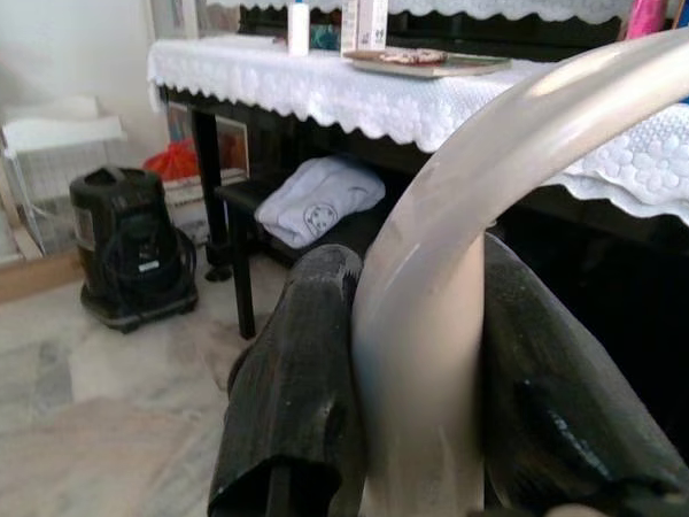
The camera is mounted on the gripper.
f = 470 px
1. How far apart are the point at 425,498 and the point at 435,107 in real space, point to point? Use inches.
The distance is about 26.2 in.
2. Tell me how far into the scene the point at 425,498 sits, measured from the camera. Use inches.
The camera is 2.9 in from the point at 425,498.
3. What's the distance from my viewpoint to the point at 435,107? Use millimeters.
That's 673 mm.
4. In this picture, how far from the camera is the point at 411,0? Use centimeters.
The depth is 93.6 cm.
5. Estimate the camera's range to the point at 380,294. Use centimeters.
Its depth is about 6.1 cm.
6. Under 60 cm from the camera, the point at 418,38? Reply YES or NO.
NO
